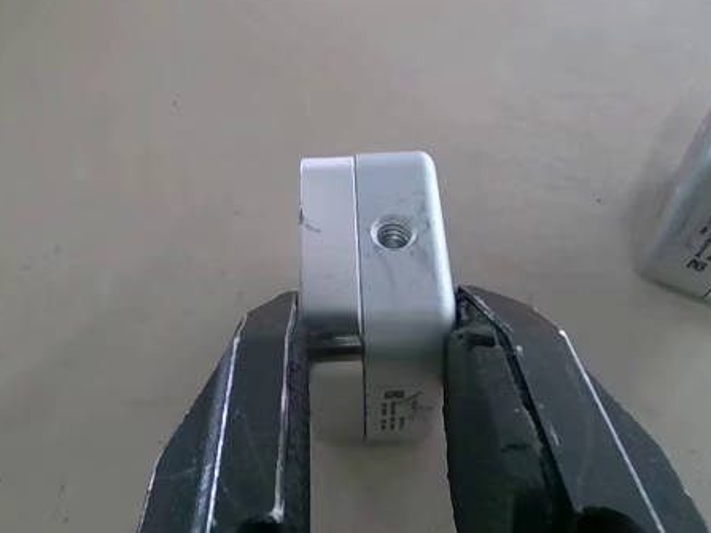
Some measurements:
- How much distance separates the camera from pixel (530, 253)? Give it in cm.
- around 14.4 centimetres
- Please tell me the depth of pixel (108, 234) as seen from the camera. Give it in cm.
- around 14.9 centimetres
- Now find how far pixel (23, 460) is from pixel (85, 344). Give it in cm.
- around 2.6 centimetres
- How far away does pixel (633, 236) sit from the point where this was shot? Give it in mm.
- around 145 millimetres
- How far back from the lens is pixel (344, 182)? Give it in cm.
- around 10.4 centimetres
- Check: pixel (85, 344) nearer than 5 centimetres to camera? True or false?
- false
